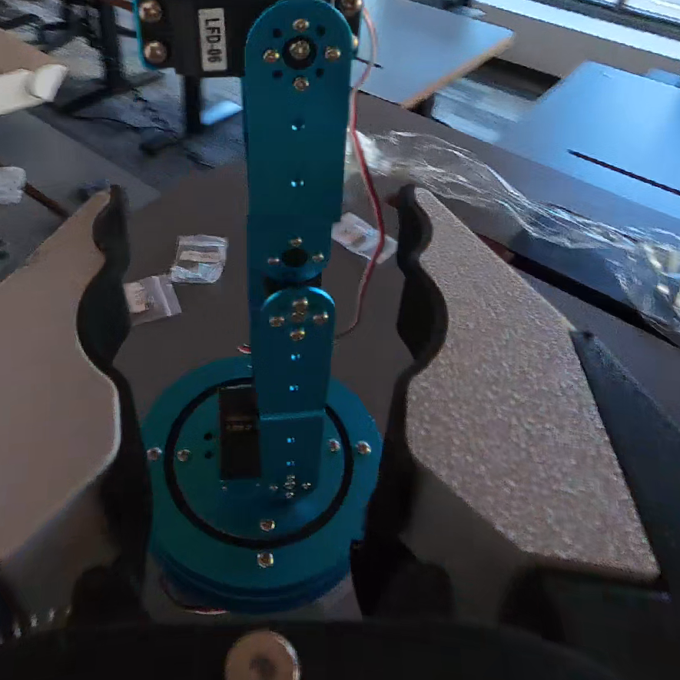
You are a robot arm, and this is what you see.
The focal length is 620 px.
In this photo, does pixel x=200, y=559 lie less than 5 in from the point the shot was taken from? (Y/N)
Answer: N.
In this photo, does pixel x=449, y=376 lie less than 2 in from the point the shot was taken from? (Y/N)
Answer: N.
In this photo, does pixel x=253, y=197 lie less than 2.8 in from the point the shot was taken from? (Y/N)
Answer: N.
In this photo, does pixel x=304, y=464 lie less than 8 in from the point the shot was taken from? (Y/N)
Answer: N.
In this photo, does pixel x=585, y=50 lie less than 60 in from the point the shot was taken from? (Y/N)
Answer: N.
In this photo, does pixel x=283, y=392 lie less than 7 in from the point the shot was taken from? (Y/N)
Answer: N.
Distance of pixel x=97, y=120 relative to pixel x=449, y=376? [inches]
Answer: 113
At what distance from the camera does pixel x=97, y=120 appear? [inches]
Answer: 100
